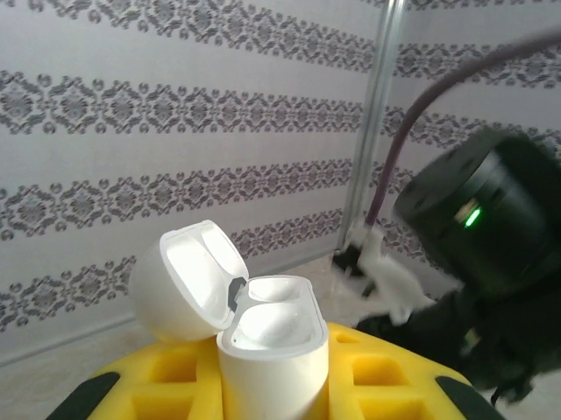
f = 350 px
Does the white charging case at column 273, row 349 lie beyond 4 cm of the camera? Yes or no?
Yes.
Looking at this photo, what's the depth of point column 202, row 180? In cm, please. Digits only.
59.9
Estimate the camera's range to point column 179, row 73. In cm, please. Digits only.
51.0
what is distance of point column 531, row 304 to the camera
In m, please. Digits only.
0.169
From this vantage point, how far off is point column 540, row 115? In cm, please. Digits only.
59.7
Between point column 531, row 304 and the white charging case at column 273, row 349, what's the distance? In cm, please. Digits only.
16.9
